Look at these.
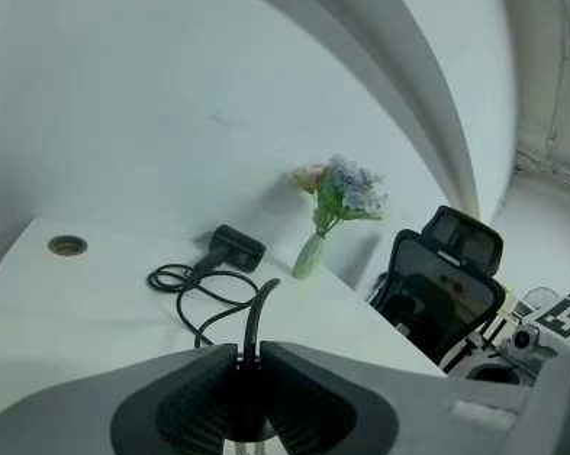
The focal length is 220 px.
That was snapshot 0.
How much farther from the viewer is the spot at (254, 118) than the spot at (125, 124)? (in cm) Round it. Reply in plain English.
by 15 centimeters
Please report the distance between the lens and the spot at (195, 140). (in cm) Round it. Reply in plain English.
It's roughly 41 centimeters from the lens.
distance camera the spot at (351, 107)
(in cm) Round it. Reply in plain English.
Its depth is about 62 centimeters.
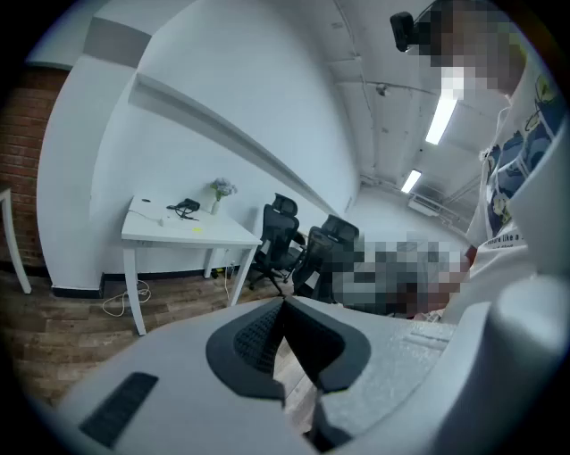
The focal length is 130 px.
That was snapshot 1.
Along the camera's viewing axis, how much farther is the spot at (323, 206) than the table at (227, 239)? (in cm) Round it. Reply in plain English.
by 244 centimeters
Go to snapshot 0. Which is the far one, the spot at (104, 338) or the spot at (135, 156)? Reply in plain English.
It would be the spot at (135, 156).
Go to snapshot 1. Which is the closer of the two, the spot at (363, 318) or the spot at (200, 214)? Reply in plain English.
That's the spot at (363, 318).
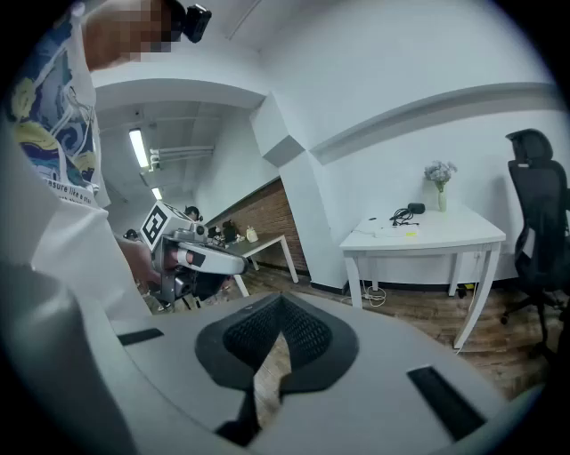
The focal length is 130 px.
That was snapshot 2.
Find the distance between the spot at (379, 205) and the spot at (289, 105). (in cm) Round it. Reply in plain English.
127 centimeters
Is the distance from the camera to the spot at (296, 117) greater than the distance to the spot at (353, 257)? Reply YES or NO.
YES
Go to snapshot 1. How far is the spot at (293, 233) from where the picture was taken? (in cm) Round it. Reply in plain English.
About 139 centimeters.
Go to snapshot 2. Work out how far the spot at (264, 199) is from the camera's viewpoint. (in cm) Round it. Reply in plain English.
I'd say 214 centimeters.
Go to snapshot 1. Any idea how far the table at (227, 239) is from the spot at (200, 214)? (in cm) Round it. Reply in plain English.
The distance is about 43 centimeters.
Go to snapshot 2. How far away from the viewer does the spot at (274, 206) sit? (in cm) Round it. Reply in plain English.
Depth: 202 centimeters.
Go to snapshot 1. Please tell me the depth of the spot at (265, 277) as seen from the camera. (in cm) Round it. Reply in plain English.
180 centimeters from the camera.
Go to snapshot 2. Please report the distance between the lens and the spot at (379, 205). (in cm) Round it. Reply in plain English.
Estimated at 101 centimeters.
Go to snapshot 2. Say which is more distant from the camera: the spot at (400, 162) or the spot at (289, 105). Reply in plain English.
The spot at (289, 105) is more distant.
